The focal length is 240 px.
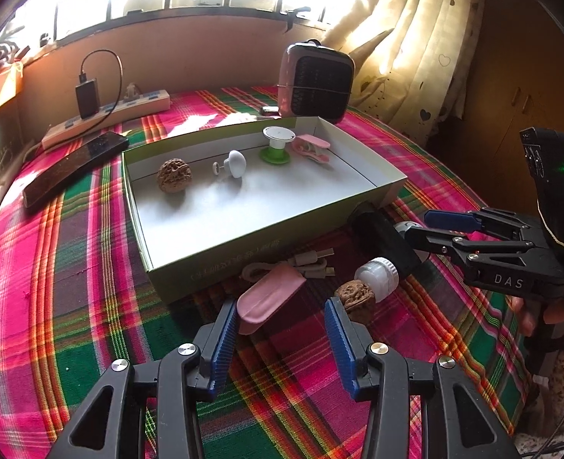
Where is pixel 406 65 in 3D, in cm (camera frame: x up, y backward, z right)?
(55.3, -56.1, 40.9)

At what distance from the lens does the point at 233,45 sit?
0.432m

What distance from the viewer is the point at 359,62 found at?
48.1 cm

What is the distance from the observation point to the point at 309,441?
85 mm

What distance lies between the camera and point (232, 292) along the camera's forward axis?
0.141 m

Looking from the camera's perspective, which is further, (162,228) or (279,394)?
(162,228)

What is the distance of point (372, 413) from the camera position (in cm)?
4.8

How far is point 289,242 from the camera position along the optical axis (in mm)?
159

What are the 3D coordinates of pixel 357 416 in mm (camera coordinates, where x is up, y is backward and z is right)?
(-104, -96, 43)

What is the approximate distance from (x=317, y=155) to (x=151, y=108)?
11.87 inches

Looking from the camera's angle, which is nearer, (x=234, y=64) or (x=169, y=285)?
(x=169, y=285)

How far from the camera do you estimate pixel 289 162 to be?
253 millimetres

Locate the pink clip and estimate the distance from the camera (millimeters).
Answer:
(268, 297), 118 millimeters

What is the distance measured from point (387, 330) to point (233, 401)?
10.7 centimetres

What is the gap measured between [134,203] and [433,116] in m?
1.019

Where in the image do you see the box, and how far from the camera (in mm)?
(243, 248), 131 mm

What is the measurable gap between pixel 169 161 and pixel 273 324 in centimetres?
15.4

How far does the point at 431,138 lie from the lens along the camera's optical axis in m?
0.852

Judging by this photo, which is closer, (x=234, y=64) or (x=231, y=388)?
(x=231, y=388)
